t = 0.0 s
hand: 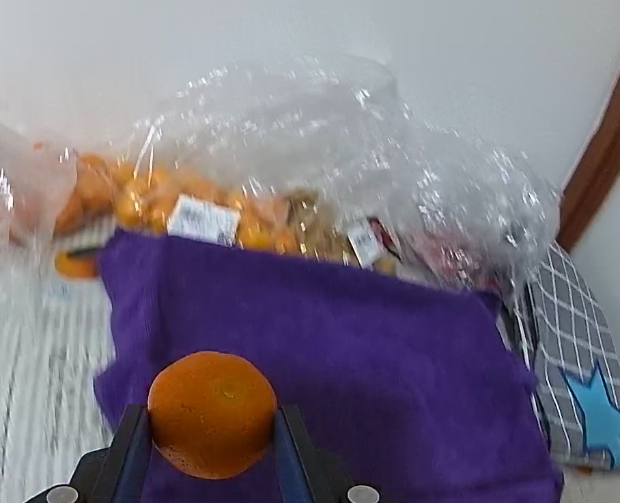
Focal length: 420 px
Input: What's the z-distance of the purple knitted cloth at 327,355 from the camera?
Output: Roughly 12.7 inches.
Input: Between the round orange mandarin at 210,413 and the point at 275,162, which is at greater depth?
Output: The point at 275,162.
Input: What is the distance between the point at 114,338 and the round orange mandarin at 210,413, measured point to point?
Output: Roughly 7.1 inches.
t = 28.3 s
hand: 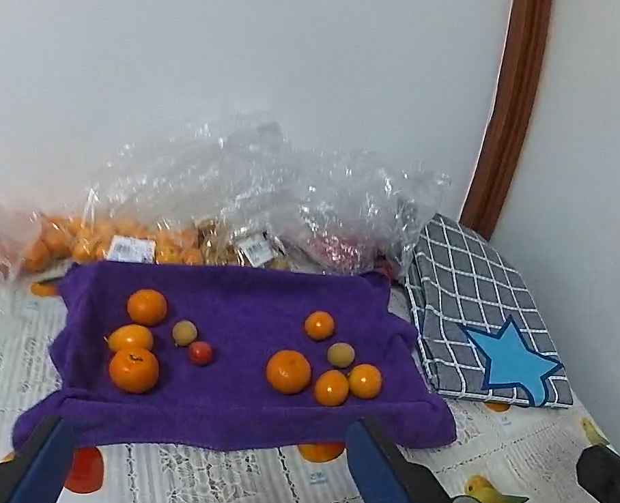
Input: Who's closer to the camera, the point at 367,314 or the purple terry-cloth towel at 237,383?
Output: The purple terry-cloth towel at 237,383.
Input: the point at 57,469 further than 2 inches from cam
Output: Yes.
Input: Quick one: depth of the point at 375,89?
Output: Roughly 25.1 inches.
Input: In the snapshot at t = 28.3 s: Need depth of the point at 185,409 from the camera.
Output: Roughly 11.5 inches.
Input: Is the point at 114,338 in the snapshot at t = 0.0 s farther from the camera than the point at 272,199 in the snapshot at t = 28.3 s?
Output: No.
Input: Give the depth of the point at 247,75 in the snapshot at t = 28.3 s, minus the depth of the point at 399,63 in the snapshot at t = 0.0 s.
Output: 4.1 inches.
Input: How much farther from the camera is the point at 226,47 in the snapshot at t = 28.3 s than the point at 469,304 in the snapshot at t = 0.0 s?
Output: 4.2 inches.
